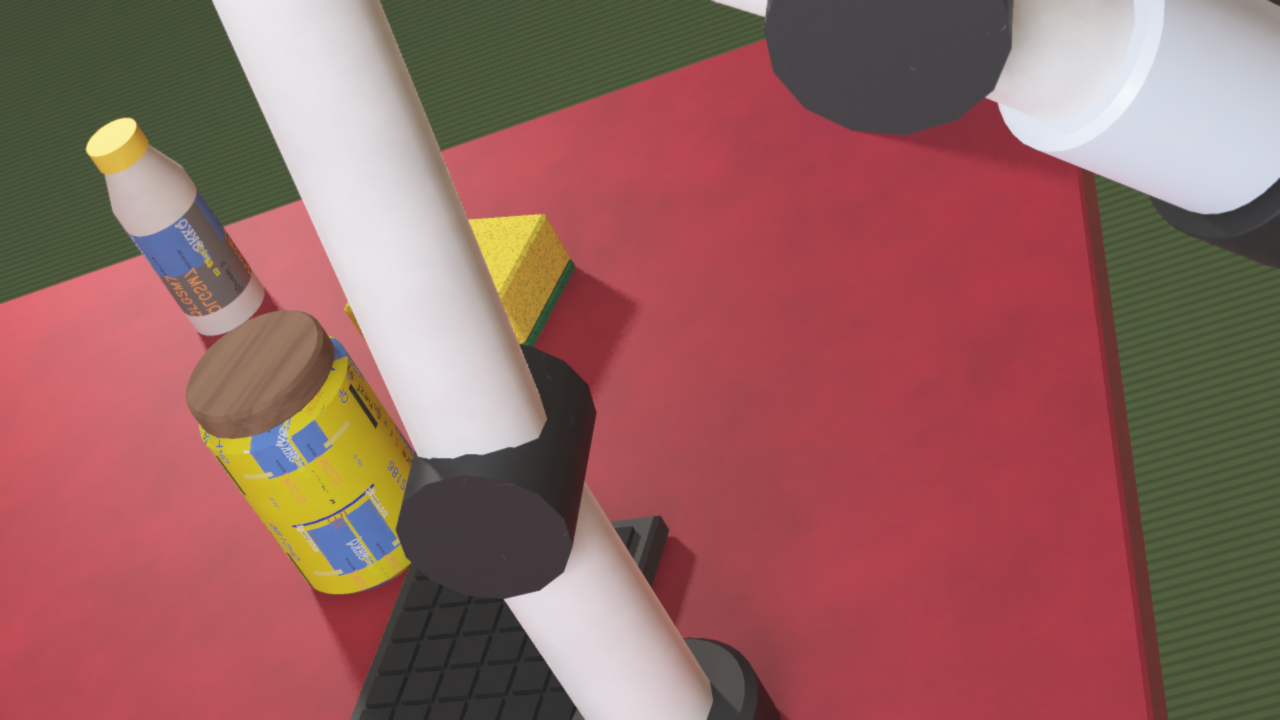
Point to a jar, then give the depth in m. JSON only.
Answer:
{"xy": [306, 447], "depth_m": 1.330}

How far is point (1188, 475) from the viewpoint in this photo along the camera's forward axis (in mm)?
2388

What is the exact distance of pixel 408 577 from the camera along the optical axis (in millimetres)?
1363

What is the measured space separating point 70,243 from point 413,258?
2.50 metres

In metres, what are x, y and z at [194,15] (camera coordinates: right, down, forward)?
(-0.569, -0.440, 3.728)

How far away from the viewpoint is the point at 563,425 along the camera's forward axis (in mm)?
1097

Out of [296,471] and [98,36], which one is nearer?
[296,471]

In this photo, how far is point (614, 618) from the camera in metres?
1.13

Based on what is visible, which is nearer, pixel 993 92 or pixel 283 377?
pixel 993 92

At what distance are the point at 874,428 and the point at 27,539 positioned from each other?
489 millimetres

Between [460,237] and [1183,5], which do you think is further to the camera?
[460,237]

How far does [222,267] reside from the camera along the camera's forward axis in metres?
1.59

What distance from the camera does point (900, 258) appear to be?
1403 millimetres

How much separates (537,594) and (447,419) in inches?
3.75

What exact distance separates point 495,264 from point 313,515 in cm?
18.8

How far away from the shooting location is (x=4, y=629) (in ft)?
4.91

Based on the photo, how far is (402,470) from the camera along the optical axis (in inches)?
54.06

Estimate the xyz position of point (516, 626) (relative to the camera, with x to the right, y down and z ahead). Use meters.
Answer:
(-0.055, 0.119, 1.301)
